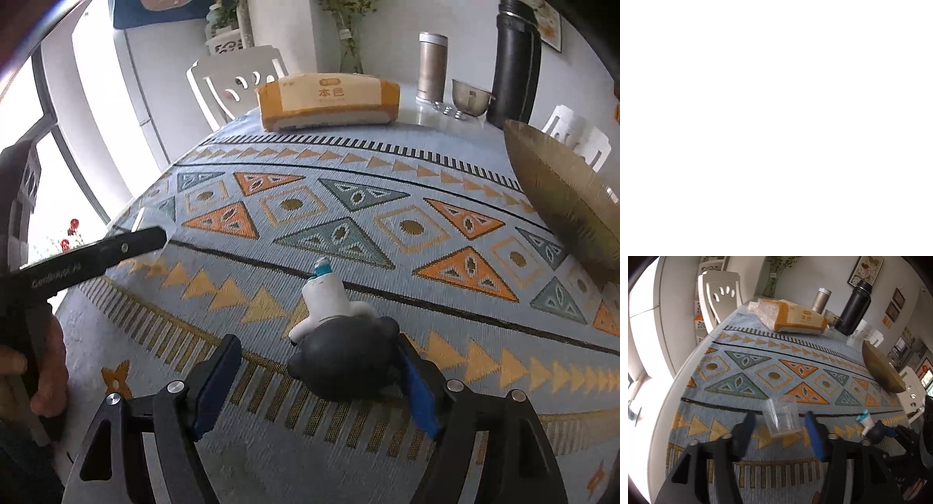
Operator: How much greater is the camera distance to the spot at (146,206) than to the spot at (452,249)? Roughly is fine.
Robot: 3 inches.
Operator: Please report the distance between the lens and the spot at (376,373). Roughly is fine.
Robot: 4 inches.
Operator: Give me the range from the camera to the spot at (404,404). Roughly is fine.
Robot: 4 inches.
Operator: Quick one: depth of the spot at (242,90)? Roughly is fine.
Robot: 21 inches.
